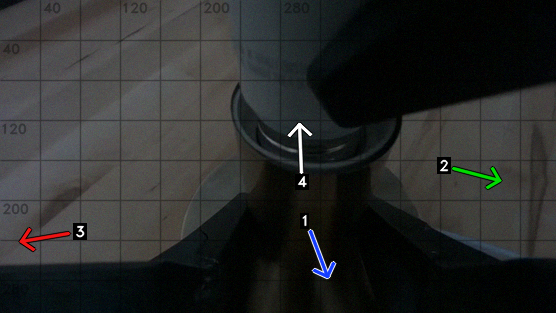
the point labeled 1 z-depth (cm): 10.6
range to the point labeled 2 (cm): 16.4
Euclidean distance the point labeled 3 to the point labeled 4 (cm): 16.8
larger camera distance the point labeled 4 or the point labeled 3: point labeled 3
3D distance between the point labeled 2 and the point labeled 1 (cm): 12.9
